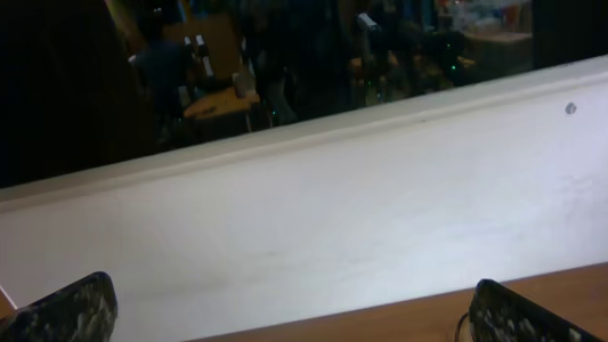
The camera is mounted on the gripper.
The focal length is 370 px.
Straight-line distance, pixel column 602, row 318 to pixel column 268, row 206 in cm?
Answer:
59.1 centimeters
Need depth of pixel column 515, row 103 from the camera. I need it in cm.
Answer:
59.2 centimeters
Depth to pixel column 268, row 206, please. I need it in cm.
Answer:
64.4 centimeters
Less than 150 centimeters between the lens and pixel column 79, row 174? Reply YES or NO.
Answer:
YES
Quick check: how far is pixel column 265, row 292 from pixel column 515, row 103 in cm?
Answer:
55.3 centimeters
